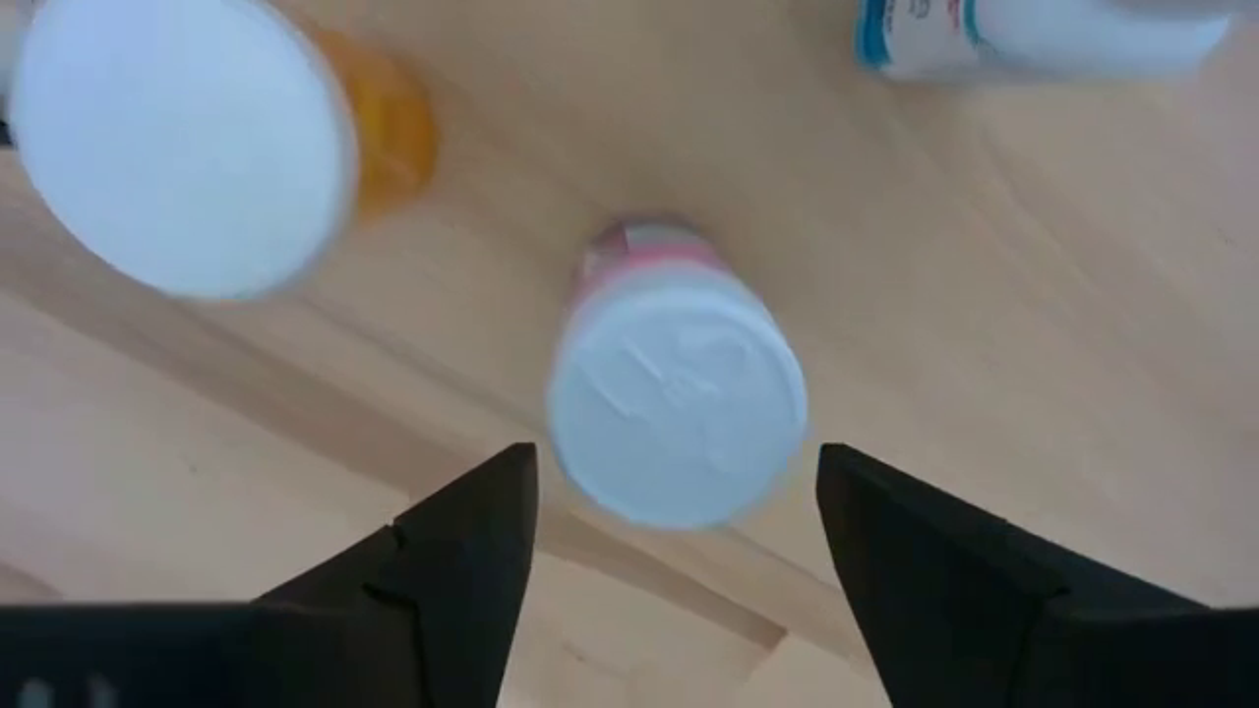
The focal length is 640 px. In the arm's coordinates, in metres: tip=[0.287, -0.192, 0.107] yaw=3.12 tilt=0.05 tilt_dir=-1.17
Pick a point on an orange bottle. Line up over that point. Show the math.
Orange bottle: pixel (217, 136)
Spot straight below the gripper: (684, 466)
Gap right in the picture ≈ -0.067 m
Gap up in the picture ≈ 0.054 m
Picture right, in the arm's axes = (cos(yaw), sin(yaw)) = (cos(3.12), sin(3.12)) = (-1.000, 0.022)
Picture up, in the arm's axes = (-sin(yaw), cos(yaw)) = (-0.022, -1.000)
Move = gap right × picture right + gap up × picture up = -0.067 × (-1.000, 0.022) + 0.054 × (-0.022, -1.000) = (0.066, -0.055) m
New position = tip + move = (0.287, -0.192) + (0.066, -0.055) = (0.353, -0.247) m
Distance to move = √(0.066² + (-0.055)²) = 0.086 m
Lined up to begin with (within 0.02 m)? 0.086 ≥ 0.02, so no
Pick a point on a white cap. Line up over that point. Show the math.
White cap: pixel (675, 425)
Spot straight below the gripper: (684, 466)
Gap right in the picture ≈ -0.002 m
Gap up in the picture ≈ 0.013 m
Picture right, in the arm's axes = (cos(yaw), sin(yaw)) = (cos(3.12), sin(3.12)) = (-1.000, 0.022)
Picture up, in the arm's axes = (-sin(yaw), cos(yaw)) = (-0.022, -1.000)
Move = gap right × picture right + gap up × picture up = -0.002 × (-1.000, 0.022) + 0.013 × (-0.022, -1.000) = (0.002, -0.013) m
New position = tip + move = (0.287, -0.192) + (0.002, -0.013) = (0.289, -0.205) m
Distance to move = √(0.002² + (-0.013)²) = 0.013 m
Lined up to begin with (within 0.02 m)? 0.013 < 0.02, so yes
